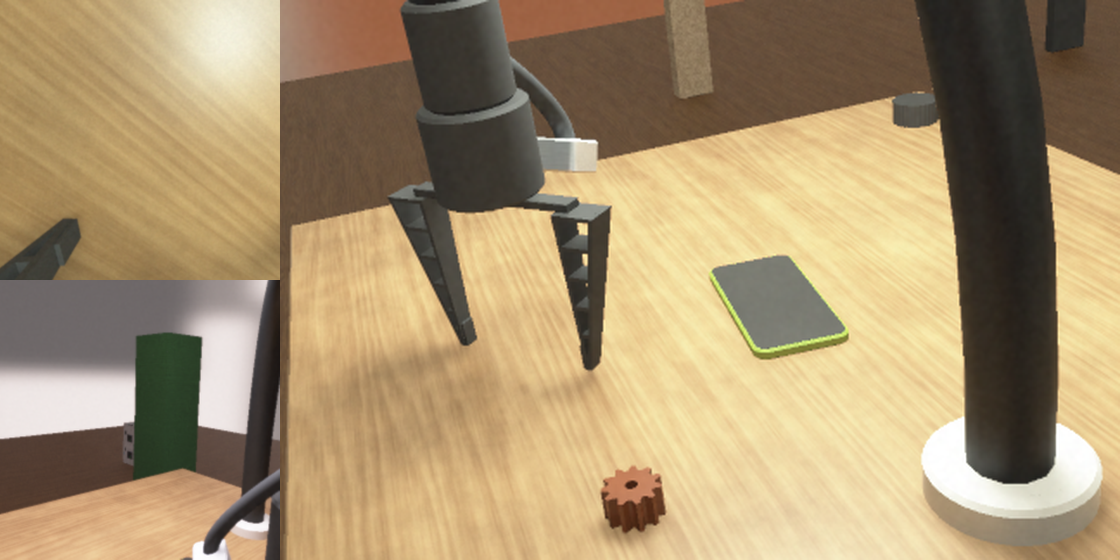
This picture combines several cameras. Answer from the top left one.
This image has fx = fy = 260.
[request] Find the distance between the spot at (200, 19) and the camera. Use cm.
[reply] 10.1
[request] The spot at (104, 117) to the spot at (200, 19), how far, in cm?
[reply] 5.4
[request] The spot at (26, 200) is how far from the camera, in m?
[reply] 0.136
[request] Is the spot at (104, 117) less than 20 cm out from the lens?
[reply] yes
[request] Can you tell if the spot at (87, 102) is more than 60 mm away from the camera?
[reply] yes
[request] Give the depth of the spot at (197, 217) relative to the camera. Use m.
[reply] 0.124
